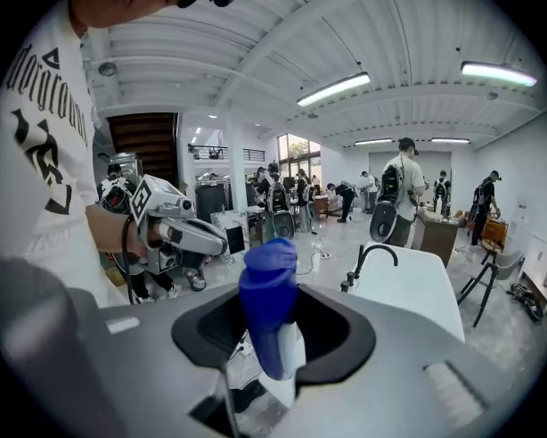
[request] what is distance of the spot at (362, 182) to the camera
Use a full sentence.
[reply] The distance from the camera to the spot at (362, 182) is 4.83 metres.
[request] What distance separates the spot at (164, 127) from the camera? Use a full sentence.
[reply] In camera coordinates, the spot at (164, 127) has a depth of 1.97 metres.
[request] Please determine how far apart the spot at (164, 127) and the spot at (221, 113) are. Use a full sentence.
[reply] Measured point to point, the spot at (164, 127) and the spot at (221, 113) are 1.25 metres apart.
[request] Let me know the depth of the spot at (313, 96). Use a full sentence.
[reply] From where the picture was taken, the spot at (313, 96) is about 1.61 metres away.
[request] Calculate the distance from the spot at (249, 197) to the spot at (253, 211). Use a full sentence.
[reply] The 3D distance between the spot at (249, 197) and the spot at (253, 211) comes to 0.70 metres.
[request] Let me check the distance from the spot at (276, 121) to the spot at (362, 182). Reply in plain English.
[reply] Straight-line distance, the spot at (276, 121) to the spot at (362, 182): 4.16 metres.
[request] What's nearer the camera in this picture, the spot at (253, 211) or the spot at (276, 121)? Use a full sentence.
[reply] Between the spot at (276, 121) and the spot at (253, 211), the nearer to the camera turns out to be the spot at (253, 211).
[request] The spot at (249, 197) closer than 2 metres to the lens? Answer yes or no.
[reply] no
